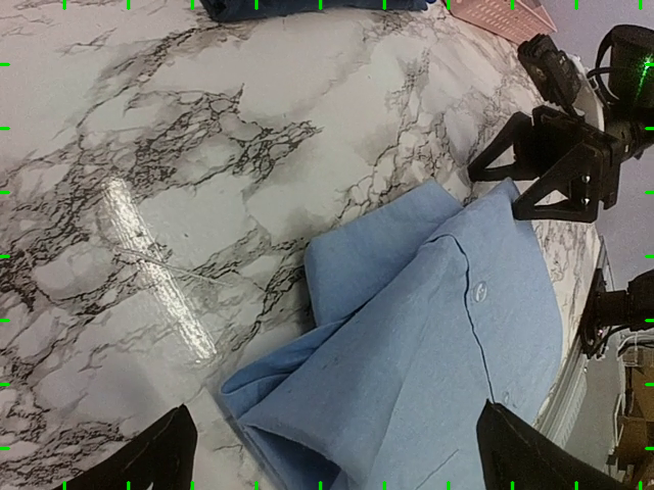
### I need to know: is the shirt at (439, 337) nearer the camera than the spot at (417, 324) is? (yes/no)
No

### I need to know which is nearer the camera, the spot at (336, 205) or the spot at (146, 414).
The spot at (146, 414)

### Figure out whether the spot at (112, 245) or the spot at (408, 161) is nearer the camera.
The spot at (112, 245)

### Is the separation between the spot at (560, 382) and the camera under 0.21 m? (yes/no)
No

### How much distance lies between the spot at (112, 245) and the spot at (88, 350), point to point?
0.050 m

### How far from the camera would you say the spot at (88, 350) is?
0.124 m

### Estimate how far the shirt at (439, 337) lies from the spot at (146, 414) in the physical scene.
0.158 m

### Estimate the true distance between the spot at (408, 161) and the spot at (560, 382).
0.365 m

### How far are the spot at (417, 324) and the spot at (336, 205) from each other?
0.094 m

